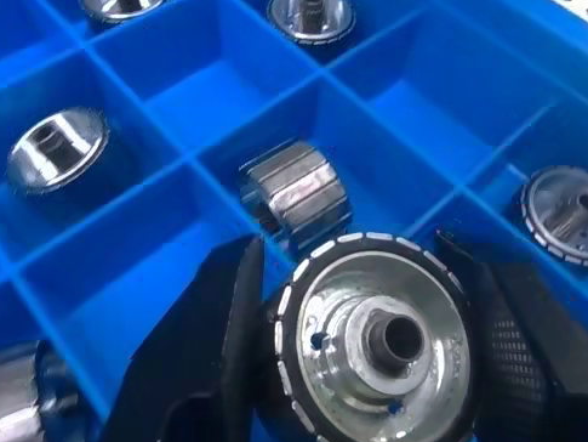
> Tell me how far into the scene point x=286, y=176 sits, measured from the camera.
13.4cm
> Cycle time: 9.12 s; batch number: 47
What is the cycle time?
The cycle time is 9.12 s.
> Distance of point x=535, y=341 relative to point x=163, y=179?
10.1cm
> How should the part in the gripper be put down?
Lower it gently into an empty compartment.
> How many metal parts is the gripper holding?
The gripper is holding one metal part.
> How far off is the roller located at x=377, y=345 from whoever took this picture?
7.5cm
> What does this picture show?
A dark gripper holds a round metal part above a blue divided tray with more shiny metal parts in its compartments.
